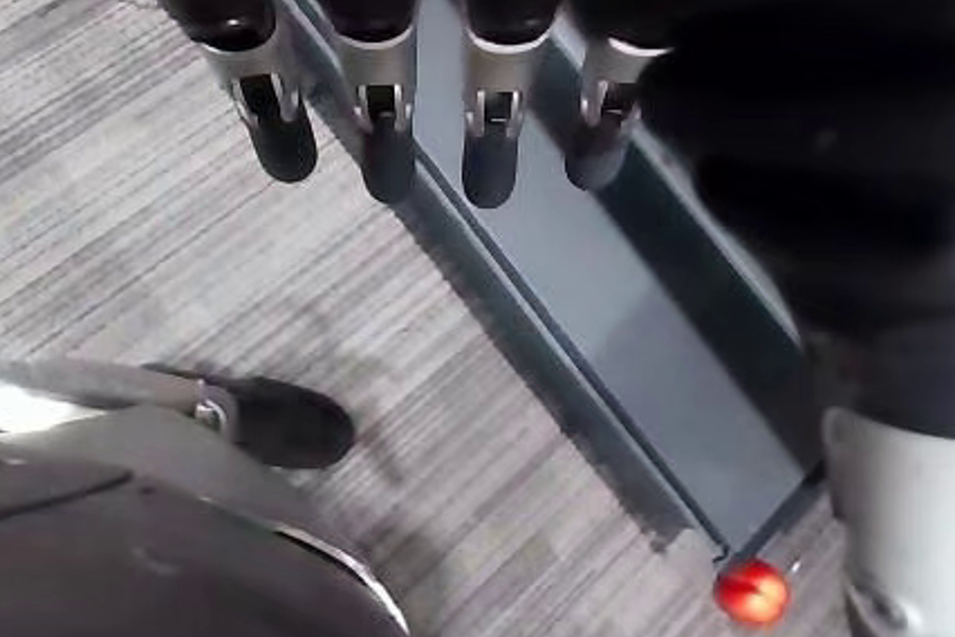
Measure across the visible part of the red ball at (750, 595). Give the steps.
Physical span ≈ 5.7 cm
Endpoints: (730, 616), (776, 570)
Span in the image = √((776 - 730)² + (616 - 570)²) = 65 px
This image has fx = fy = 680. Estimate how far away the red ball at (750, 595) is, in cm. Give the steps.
Depth = focal length × physical span / span in the image = 680 × 5.7 / 65 = 59.6 cm
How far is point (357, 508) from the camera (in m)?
0.566
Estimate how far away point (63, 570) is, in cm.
11.7
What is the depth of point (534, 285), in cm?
48.1
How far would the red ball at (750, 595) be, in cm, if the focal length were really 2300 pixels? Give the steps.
Depth = focal length × physical span / span in the image = 2300 × 5.7 / 65 = 201.7 cm
